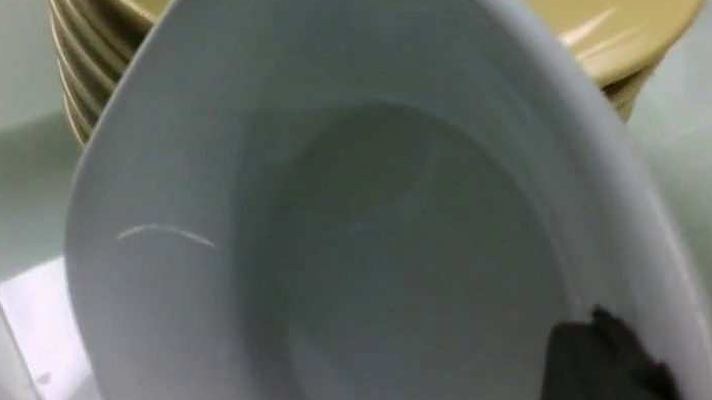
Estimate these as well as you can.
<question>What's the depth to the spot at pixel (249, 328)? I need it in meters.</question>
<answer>0.213m</answer>
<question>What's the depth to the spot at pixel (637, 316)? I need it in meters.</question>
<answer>0.102m</answer>
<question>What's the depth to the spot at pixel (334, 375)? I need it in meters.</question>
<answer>0.207m</answer>
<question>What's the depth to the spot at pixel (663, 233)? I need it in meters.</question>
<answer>0.098m</answer>
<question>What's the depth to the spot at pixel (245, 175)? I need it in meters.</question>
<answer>0.201m</answer>
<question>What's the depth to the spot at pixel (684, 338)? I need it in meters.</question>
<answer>0.094m</answer>
